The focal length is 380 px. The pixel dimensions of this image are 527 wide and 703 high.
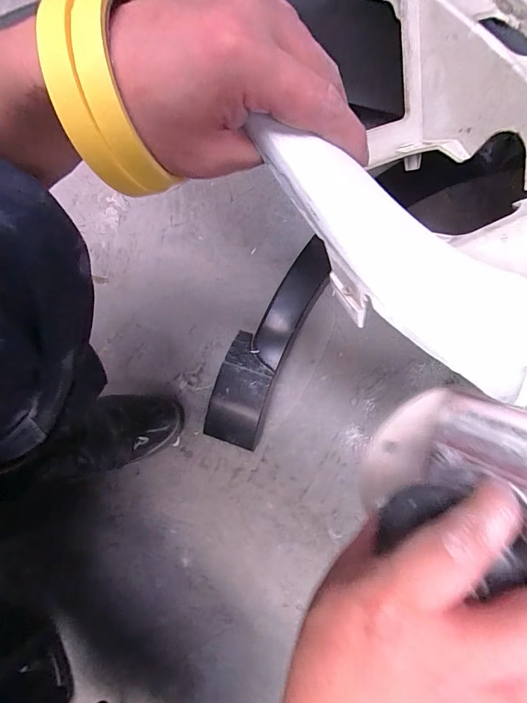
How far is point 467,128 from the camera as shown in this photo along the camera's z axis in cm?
28.3

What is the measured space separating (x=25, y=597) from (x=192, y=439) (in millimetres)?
317

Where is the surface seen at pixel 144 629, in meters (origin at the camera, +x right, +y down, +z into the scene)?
(-0.157, 0.367, 0.508)

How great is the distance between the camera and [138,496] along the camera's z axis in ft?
1.76

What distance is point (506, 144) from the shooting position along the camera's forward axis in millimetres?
334

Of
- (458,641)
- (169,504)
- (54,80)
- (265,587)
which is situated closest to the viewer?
(458,641)

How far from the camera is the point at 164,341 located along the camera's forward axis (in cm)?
56.4

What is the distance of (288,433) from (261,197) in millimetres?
362

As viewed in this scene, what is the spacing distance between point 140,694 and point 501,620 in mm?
569

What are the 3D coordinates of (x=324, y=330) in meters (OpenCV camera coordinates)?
(0.087, -0.029, 0.531)

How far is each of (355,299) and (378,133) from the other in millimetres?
194

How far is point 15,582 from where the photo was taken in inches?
20.99

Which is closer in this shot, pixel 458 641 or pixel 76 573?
pixel 458 641

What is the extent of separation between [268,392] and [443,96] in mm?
336

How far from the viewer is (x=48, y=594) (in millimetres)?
531

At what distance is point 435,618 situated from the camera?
13.5 centimetres

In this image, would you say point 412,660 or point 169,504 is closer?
point 412,660

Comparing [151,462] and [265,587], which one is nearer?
[265,587]

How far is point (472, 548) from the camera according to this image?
5.17 inches

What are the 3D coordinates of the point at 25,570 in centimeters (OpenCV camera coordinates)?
(-33.0, 30.4, 53.4)

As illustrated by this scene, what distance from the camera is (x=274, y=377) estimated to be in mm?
473

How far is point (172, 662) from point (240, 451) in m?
0.28

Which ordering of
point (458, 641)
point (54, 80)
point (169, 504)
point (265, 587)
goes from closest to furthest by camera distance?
point (458, 641)
point (54, 80)
point (265, 587)
point (169, 504)
